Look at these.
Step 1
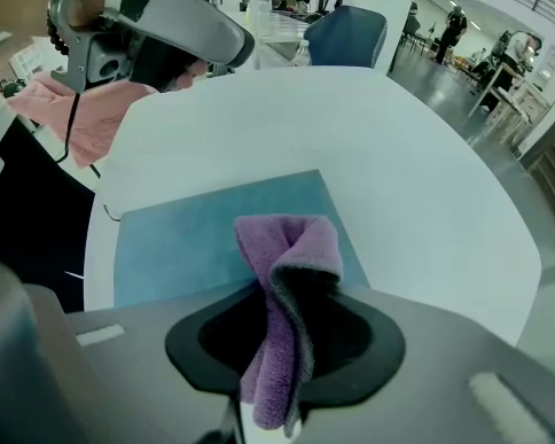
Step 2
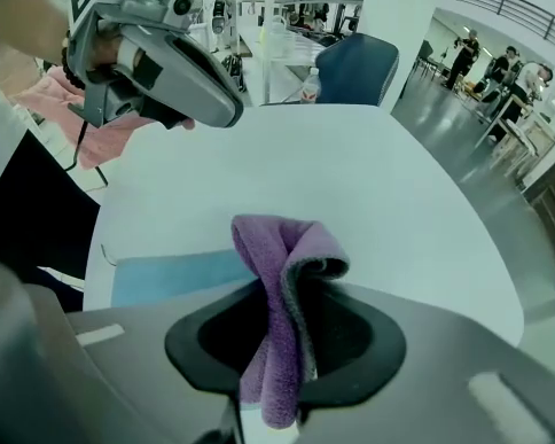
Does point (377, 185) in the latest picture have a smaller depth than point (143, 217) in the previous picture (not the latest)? no
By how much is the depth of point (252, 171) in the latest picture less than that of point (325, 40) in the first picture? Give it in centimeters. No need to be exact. 25 centimeters
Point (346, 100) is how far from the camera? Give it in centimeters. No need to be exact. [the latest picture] 58 centimeters
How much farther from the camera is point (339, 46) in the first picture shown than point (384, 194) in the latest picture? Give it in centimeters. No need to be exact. 23 centimeters
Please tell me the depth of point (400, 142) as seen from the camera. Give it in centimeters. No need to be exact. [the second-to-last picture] 20 centimeters
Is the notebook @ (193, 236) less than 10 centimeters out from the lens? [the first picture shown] no
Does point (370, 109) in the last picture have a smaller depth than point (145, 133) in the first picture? no
